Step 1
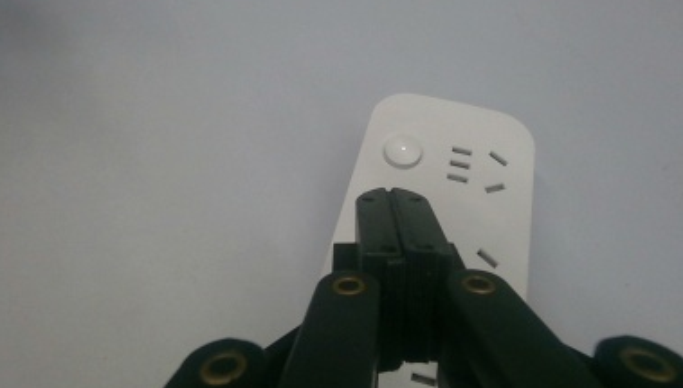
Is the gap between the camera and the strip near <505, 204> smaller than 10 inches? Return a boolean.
true
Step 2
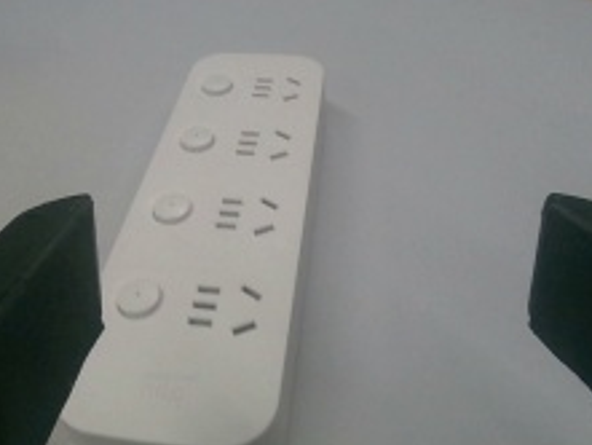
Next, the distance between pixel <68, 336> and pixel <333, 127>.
around 9.4 inches
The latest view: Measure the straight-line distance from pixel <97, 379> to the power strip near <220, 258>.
around 2.2 inches
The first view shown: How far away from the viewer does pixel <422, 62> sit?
around 8.8 inches
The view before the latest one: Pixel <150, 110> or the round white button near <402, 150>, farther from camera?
pixel <150, 110>
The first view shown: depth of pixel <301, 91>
around 8.4 inches
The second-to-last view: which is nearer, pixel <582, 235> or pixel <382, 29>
pixel <582, 235>
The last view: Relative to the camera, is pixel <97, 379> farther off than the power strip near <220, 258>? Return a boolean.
false
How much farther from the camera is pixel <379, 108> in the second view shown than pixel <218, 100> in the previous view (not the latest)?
4.3 inches
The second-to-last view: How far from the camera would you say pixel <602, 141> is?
around 7.8 inches
